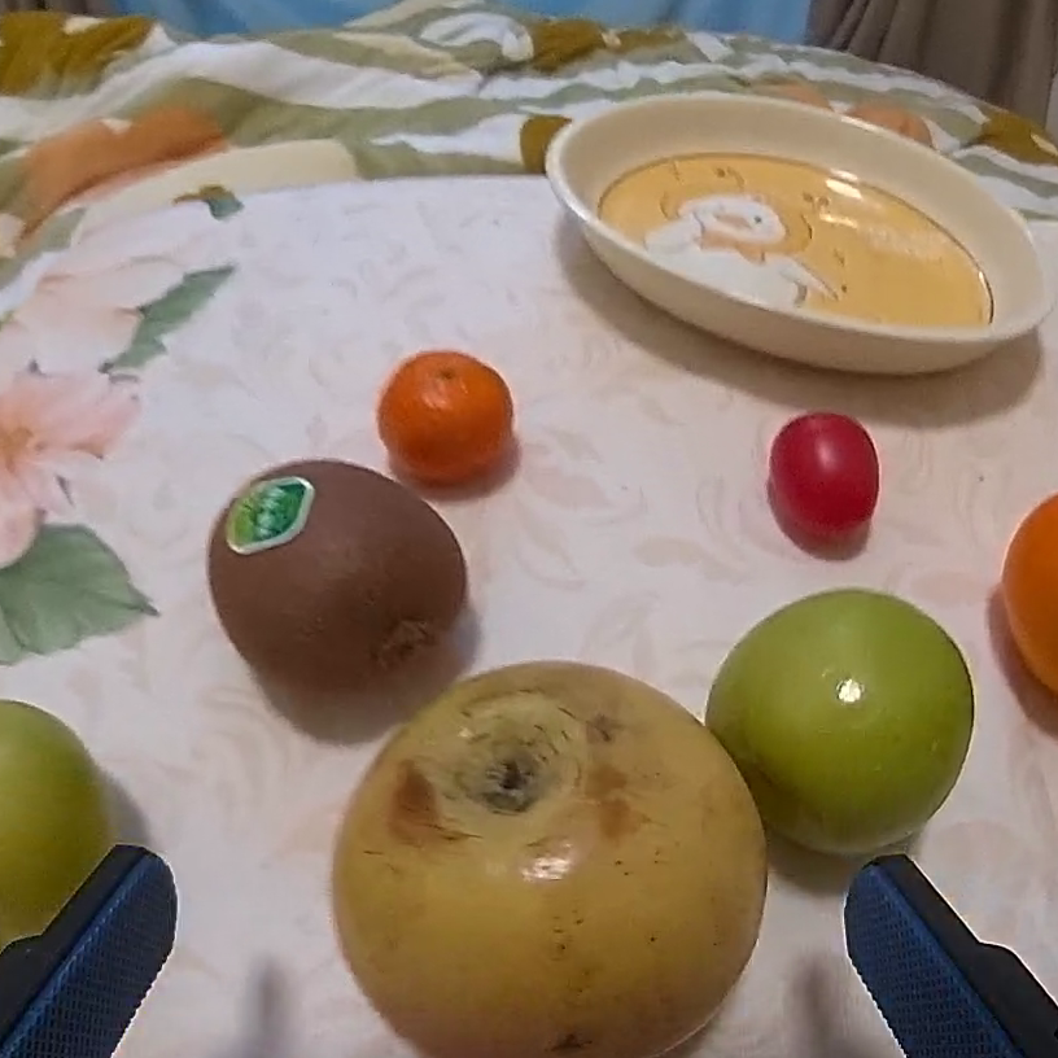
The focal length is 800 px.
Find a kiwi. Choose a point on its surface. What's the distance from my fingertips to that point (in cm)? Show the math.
Where the fingertips would meet: at (514, 835), depth ≈ 13.1 cm
Kiwi: at (335, 575), depth ≈ 15.3 cm
Forward = object depth - fingertip depth = 15.3 - 13.1 = 2.2 cm
Right of the fingertips ≈ -3.5 cm
Down from the fingertips ≈ -4.5 cm
Straight-line distance = sqrt(forward^2 + right^2 + down^2) = sqrt(2.2^2 + (-3.5)^2 + (-4.5)^2) = 6.1 cm
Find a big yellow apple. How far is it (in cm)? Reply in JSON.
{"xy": [547, 871], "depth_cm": 9.9}
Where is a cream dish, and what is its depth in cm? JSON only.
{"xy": [791, 237], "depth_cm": 28.0}
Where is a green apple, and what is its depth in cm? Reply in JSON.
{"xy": [842, 721], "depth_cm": 12.5}
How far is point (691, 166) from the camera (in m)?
0.313
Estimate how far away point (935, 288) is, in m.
0.263
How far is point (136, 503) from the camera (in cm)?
21.7
